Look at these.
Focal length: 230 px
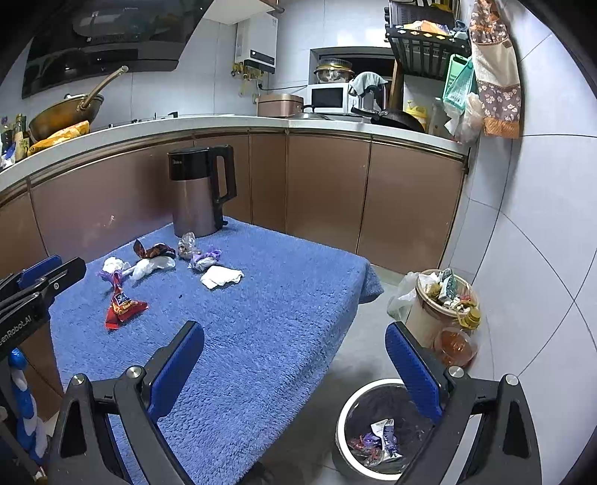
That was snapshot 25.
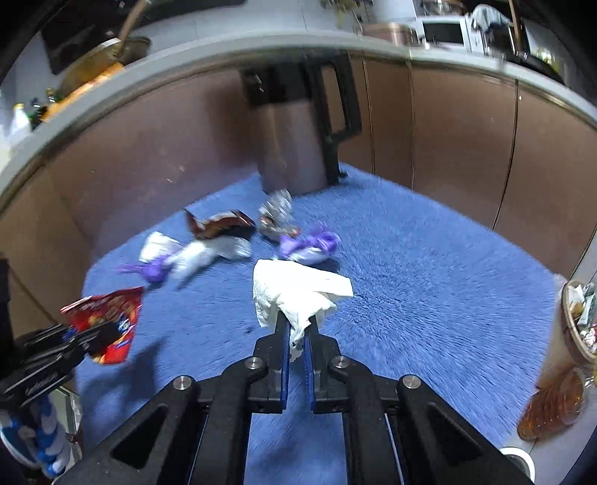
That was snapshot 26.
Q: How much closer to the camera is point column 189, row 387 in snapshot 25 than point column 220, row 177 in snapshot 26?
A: 0.243 meters
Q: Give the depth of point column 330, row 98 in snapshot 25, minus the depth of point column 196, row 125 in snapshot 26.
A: 0.961 meters
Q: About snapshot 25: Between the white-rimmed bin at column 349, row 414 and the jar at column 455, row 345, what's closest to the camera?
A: the white-rimmed bin
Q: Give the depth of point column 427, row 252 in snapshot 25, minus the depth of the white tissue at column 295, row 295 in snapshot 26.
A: 0.883 meters
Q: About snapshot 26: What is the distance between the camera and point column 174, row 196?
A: 0.427 meters
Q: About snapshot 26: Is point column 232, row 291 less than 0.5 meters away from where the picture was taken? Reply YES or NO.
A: YES
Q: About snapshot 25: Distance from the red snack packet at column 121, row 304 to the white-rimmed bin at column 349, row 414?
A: 0.486 meters
